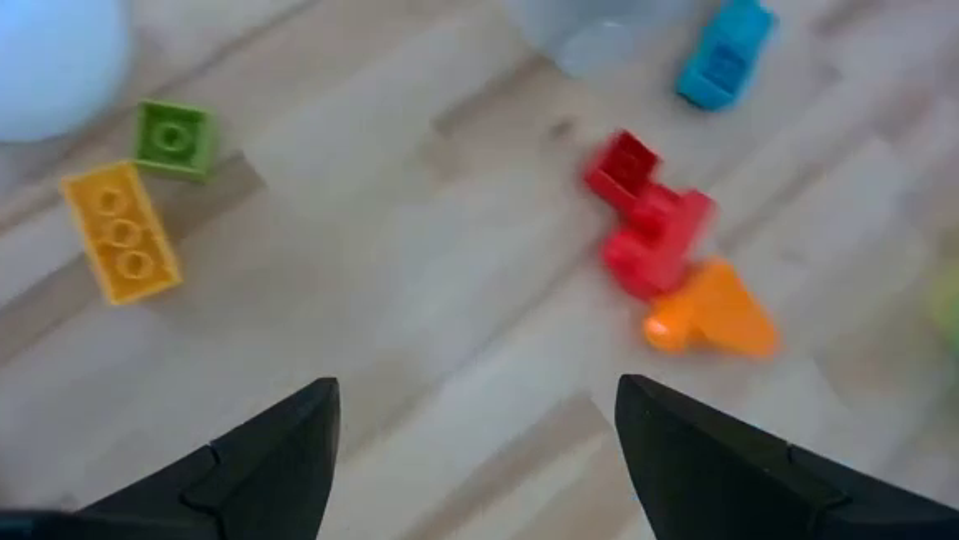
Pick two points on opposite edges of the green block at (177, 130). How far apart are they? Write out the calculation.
True size ≈ 3.5 cm
Opposite edges: (169, 174), (183, 105)
Size in pixels = √((183 − 169)² + (174 − 105)²) = 70 px
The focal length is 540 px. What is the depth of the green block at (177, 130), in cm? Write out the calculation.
Depth = focal length × true size / size in pixels = 540 × 3.5 / 70 = 27.0 cm
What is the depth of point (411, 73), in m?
0.306
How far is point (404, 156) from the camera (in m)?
0.304
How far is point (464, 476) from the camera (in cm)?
30.3
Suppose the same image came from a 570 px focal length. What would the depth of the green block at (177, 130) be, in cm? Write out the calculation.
Depth = focal length × true size / size in pixels = 570 × 3.5 / 70 = 28.5 cm
